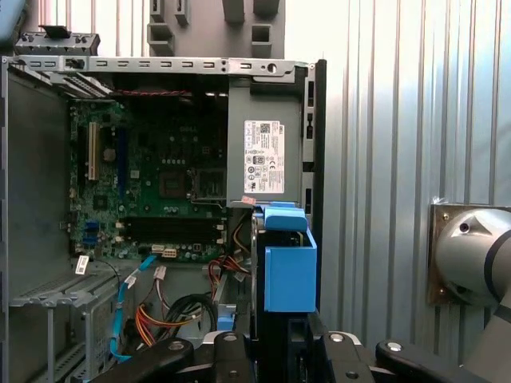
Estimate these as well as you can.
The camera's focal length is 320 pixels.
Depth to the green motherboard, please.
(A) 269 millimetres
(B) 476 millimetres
B

